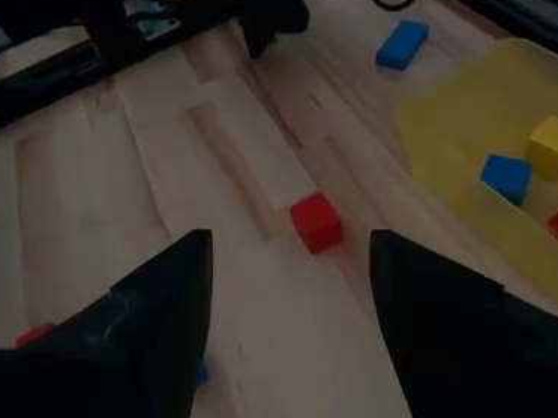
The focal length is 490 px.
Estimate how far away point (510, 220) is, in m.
0.315
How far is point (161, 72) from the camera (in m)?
0.598
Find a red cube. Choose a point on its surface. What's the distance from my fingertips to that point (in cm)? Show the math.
Where the fingertips would meet: at (295, 248), depth ≈ 10.9 cm
Red cube: at (315, 219), depth ≈ 37.0 cm
Ahead = object depth - fingertip depth = 37.0 - 10.9 = 26.1 cm
Right of the fingertips ≈ 4.0 cm
Down from the fingertips ≈ 2.2 cm
Straight-line distance = sqrt(ahead^2 + right^2 + down^2) = sqrt(26.1^2 + 4.0^2 + 2.2^2) = 26.5 cm
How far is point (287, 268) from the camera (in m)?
0.383
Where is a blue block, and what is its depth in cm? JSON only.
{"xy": [402, 41], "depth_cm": 49.7}
